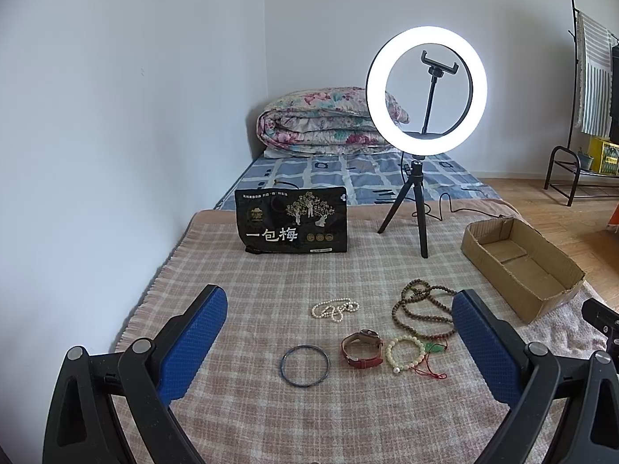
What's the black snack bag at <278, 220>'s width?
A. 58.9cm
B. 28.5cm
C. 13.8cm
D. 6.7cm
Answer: C. 13.8cm
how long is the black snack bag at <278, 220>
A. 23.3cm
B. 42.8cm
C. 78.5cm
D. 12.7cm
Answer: A. 23.3cm
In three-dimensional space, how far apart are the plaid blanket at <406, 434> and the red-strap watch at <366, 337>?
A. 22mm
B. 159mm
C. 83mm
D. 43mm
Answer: B. 159mm
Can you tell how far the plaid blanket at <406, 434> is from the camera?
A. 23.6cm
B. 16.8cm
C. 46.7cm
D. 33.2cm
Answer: A. 23.6cm
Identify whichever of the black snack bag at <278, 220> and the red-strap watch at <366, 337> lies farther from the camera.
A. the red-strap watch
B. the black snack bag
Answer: B. the black snack bag
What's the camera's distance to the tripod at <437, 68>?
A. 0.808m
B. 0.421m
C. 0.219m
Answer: B. 0.421m
